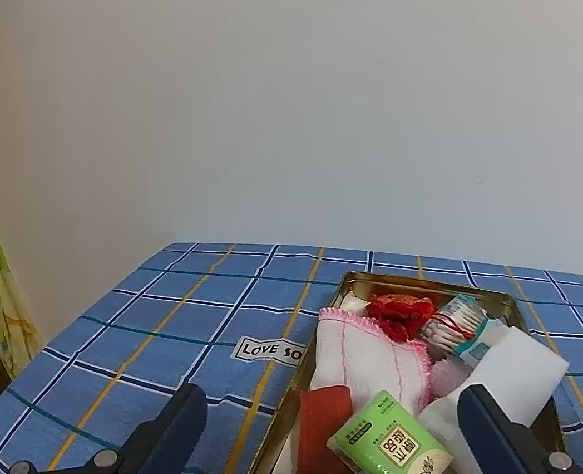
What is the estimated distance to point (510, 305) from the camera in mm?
300

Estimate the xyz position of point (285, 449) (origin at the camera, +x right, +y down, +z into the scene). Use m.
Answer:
(-0.007, 0.138, 0.195)

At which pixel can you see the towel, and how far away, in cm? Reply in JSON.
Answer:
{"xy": [366, 360], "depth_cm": 23.0}

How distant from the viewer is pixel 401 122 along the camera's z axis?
0.50 metres

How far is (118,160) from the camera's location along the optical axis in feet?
2.16

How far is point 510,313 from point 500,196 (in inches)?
10.99

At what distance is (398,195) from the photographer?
0.55 m

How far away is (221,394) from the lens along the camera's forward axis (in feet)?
0.86

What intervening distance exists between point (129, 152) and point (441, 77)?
0.59 m

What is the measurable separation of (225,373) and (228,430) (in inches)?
2.73

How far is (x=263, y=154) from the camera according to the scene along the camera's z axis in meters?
0.58

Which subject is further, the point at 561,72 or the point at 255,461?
the point at 561,72

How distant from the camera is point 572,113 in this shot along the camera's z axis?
0.41 meters

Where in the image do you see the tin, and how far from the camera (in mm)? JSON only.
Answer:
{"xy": [271, 449], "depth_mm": 184}

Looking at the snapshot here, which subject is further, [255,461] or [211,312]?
[211,312]

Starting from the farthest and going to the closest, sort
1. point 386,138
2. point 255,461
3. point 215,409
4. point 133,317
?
point 386,138
point 133,317
point 215,409
point 255,461

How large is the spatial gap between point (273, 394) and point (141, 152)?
568 millimetres

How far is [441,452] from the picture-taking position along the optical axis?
0.15 metres

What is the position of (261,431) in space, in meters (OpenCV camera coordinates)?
(-0.025, 0.141, 0.224)
